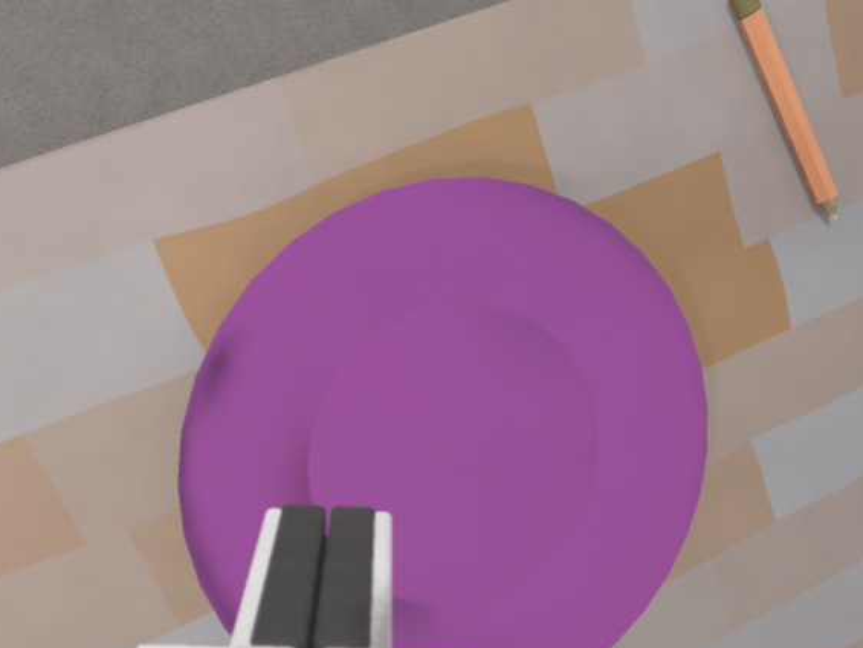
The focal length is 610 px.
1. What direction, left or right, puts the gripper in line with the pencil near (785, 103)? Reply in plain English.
Easy: right.
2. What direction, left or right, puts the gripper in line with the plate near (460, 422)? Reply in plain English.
Easy: right.
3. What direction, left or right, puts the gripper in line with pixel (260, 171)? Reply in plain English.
Easy: left.
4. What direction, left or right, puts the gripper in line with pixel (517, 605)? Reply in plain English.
Easy: right.
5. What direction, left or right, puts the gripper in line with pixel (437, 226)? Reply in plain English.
Easy: right.
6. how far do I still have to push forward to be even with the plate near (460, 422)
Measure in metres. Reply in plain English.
Something like 0.134 metres.
